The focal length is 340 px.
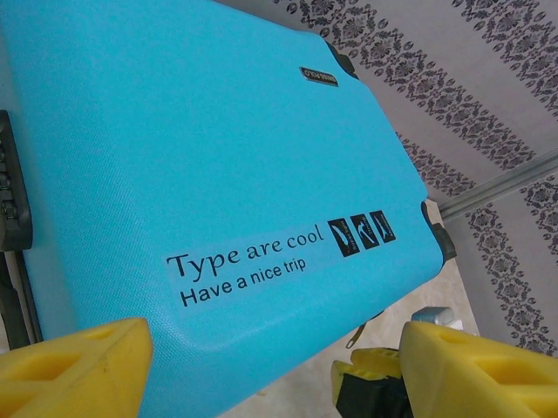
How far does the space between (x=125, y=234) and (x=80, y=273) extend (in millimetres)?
26

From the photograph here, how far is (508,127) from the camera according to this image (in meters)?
0.670

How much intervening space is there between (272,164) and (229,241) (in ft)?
0.232

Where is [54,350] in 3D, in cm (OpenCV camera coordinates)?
(-4.6, 2.9, 7.1)

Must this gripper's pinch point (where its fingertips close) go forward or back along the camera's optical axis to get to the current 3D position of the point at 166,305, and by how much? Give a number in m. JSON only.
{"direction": "forward", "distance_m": 0.054}

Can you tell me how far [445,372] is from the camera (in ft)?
0.232

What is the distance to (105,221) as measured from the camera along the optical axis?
15.4 cm

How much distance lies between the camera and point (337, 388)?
326mm

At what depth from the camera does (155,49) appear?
20.9 centimetres

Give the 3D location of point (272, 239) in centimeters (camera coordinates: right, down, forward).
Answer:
(0.0, 1.6, 20.0)

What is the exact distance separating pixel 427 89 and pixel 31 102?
585 millimetres

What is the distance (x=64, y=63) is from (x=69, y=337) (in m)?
0.156

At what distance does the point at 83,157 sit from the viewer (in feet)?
0.530

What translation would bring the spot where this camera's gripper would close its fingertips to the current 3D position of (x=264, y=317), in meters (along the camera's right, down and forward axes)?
(-0.005, 0.019, 0.081)

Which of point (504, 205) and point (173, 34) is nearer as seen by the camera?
point (173, 34)

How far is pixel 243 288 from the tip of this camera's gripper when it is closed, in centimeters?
8.2

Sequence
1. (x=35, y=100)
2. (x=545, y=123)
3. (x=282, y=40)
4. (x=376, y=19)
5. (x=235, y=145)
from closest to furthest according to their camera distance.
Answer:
(x=35, y=100) → (x=235, y=145) → (x=282, y=40) → (x=376, y=19) → (x=545, y=123)

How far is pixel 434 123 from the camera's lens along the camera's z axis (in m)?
0.652

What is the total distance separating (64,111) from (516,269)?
0.894 metres

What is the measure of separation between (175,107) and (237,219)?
76 mm

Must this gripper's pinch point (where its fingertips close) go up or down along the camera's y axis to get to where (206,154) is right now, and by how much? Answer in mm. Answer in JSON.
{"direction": "up", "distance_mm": 67}

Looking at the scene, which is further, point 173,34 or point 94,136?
point 173,34

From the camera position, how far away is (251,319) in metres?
0.169

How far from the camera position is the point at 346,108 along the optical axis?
13.08 inches

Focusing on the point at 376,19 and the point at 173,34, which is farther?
the point at 376,19

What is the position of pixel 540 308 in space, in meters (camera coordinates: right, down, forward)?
(0.556, 0.201, 0.704)

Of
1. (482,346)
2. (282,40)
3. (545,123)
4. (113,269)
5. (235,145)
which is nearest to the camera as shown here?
(482,346)
